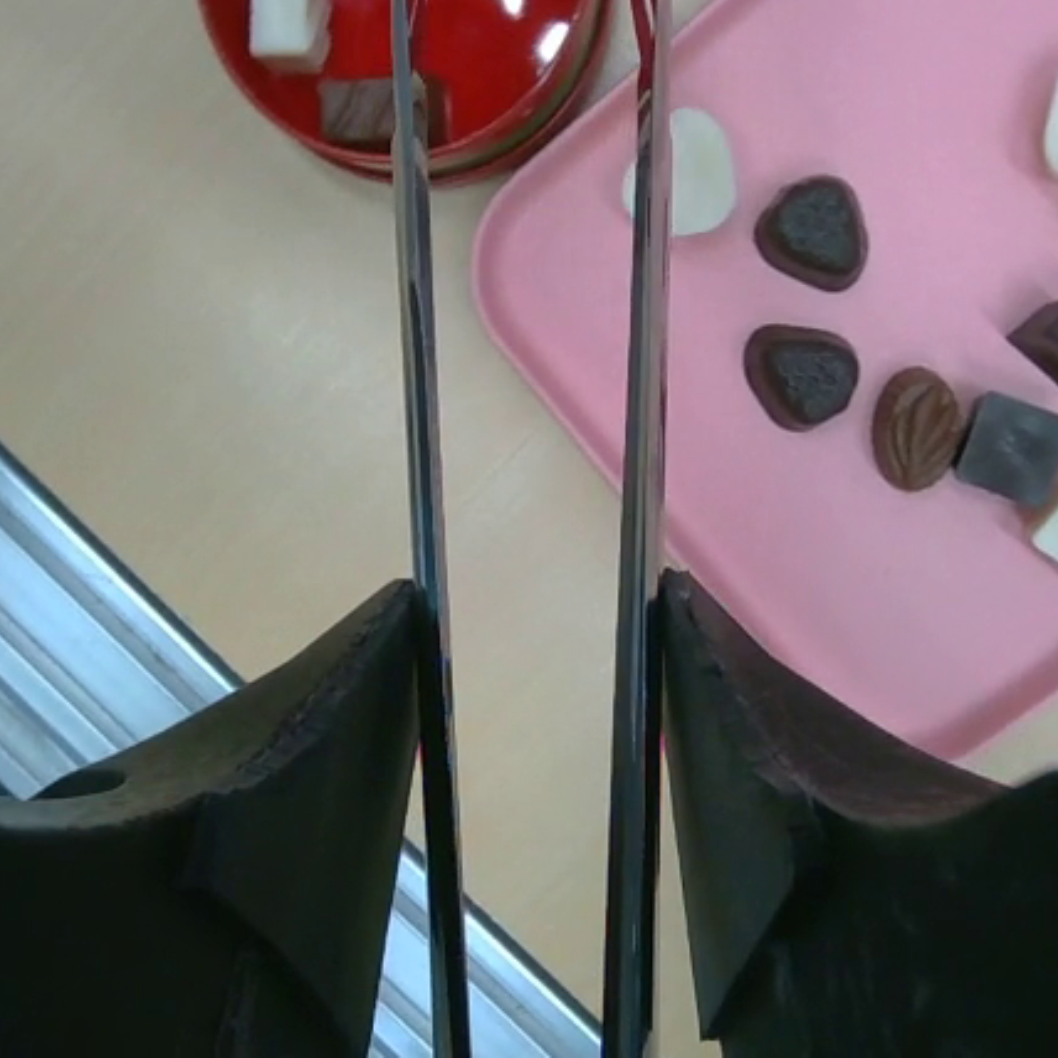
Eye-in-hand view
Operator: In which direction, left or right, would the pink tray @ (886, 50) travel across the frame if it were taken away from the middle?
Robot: right
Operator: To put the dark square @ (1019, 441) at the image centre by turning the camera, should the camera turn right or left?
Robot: right
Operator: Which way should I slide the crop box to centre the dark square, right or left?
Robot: right
